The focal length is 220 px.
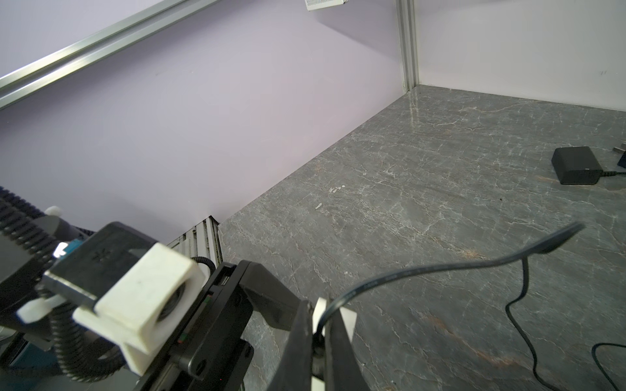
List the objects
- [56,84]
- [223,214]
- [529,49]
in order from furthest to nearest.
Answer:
[223,214] → [529,49] → [56,84]

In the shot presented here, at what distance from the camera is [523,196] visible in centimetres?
32.4

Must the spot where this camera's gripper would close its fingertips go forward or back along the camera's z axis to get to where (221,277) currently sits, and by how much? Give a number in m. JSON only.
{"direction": "forward", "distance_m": 0.081}

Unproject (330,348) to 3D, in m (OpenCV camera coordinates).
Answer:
(0.004, 0.046, 0.066)

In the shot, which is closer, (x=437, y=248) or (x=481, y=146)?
(x=437, y=248)

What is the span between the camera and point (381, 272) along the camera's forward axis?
326 millimetres

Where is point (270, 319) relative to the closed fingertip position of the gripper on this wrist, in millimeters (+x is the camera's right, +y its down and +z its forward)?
(-38, 53, 90)

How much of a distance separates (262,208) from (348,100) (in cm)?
38.0

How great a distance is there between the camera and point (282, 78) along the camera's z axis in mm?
537

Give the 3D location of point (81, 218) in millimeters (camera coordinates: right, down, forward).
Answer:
(-500, 62, 467)

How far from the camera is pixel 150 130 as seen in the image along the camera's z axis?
0.46m

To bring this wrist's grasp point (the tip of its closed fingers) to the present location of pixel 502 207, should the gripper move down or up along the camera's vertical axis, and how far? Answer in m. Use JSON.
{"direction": "up", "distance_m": 0.023}

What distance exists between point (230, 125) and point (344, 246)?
0.38 m

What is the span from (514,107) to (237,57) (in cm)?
59.3

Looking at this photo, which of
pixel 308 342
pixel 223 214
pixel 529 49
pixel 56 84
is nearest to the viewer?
pixel 308 342

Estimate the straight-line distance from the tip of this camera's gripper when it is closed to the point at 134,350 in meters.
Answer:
0.10

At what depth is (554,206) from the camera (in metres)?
0.30

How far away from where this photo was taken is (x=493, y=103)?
0.49 metres

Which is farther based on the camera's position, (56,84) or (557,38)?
(557,38)

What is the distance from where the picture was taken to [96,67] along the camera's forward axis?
38.6 cm

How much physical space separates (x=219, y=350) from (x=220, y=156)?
464mm

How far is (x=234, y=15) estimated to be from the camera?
1.456ft

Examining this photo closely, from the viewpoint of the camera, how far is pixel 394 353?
25.5cm

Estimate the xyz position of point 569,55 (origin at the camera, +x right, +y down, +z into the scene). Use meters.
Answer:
(0.457, -0.225, 0.397)

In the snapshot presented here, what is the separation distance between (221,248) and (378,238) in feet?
1.14

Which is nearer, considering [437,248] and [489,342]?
[489,342]

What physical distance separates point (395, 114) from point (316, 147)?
237 mm
